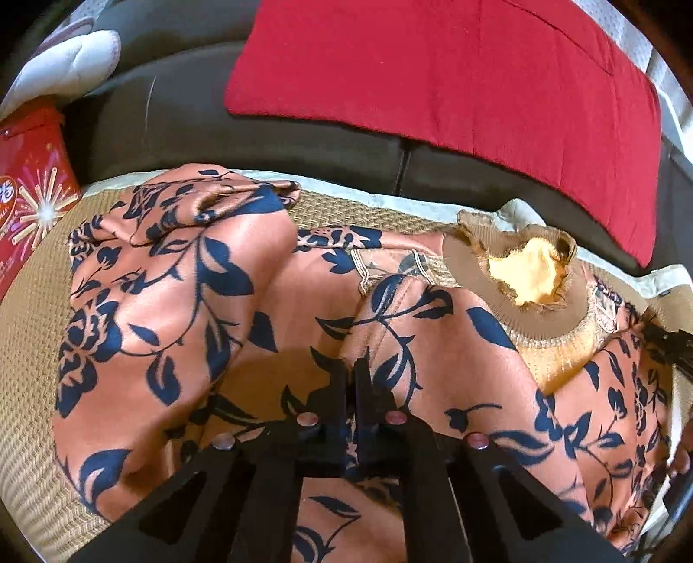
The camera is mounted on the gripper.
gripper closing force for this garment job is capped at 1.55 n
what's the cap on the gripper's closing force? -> the closing force is capped at 1.55 n.
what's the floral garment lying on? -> a woven mat on a sofa
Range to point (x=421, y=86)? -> 22.1 centimetres, roughly.
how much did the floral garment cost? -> can't tell from the photo
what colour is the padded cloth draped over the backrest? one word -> red
